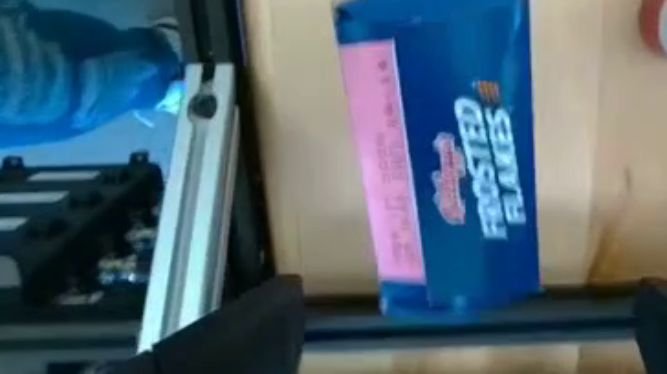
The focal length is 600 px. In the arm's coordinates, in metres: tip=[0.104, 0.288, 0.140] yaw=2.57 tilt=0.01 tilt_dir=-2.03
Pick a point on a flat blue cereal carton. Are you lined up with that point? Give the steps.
Flat blue cereal carton: at (449, 149)
Spot straight below the gripper: (465, 246)
Error right in the image ≈ -0.005 m
Error up in the image ≈ 0.022 m
Image right, in the arm's axes = (cos(yaw), sin(yaw)) = (cos(2.57), sin(2.57)) = (-0.841, 0.541)
Image up, in the arm's axes = (-sin(yaw), cos(yaw)) = (-0.541, -0.841)
Move = error right * image right + error up * image up = -0.005 * (-0.841, 0.541) + 0.022 * (-0.541, -0.841) = (-0.008, -0.021) m
Target = tip + move = (0.104, 0.288) + (-0.008, -0.021) = (0.096, 0.267) m
Distance to move = sqrt((-0.008)^2 + (-0.021)^2) = 0.022 m
Lined up (within 0.02 m)? 0.022 >= 0.02, so no
